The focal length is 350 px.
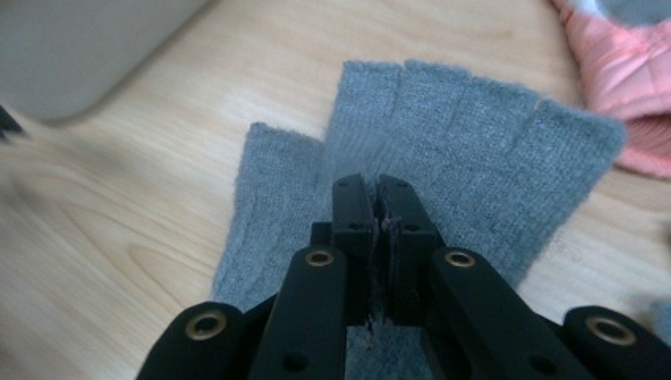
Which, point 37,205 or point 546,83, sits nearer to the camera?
point 37,205

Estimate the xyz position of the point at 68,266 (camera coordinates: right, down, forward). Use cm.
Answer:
(-12.4, 3.6, 15.9)

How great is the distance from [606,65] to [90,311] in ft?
0.86

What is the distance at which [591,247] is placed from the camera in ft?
0.49

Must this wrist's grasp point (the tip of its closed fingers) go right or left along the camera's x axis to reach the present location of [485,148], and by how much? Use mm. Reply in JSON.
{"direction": "right", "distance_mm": 42}

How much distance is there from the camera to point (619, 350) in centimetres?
5.0

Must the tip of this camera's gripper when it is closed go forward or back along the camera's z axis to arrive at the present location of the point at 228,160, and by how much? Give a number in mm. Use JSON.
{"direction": "forward", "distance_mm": 70}

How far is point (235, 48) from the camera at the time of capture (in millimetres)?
227

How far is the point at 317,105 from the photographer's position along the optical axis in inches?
7.78

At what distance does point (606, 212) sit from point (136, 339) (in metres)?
0.21

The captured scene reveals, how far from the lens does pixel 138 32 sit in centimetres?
20.7

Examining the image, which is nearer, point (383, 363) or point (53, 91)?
point (383, 363)

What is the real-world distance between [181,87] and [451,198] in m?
0.18

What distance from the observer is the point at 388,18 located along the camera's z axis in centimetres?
23.4

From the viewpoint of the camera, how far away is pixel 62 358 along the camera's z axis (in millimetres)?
139

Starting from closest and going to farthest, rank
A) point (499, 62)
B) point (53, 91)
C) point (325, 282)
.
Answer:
point (325, 282)
point (53, 91)
point (499, 62)

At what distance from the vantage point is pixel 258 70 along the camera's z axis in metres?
0.22

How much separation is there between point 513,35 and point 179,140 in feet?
0.70

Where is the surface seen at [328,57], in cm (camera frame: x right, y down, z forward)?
(-0.4, -8.3, 21.7)

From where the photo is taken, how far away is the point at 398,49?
0.22 meters

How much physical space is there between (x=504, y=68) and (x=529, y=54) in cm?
2.1

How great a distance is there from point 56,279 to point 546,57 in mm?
287

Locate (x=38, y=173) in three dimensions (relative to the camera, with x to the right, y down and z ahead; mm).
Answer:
(-161, -9, 186)

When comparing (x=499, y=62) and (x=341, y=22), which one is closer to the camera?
(x=499, y=62)

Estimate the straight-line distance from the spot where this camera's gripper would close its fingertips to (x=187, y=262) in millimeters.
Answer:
92

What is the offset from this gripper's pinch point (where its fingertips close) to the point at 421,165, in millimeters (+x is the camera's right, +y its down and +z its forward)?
(20, -15, 3)

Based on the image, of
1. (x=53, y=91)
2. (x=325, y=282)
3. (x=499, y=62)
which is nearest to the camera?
(x=325, y=282)
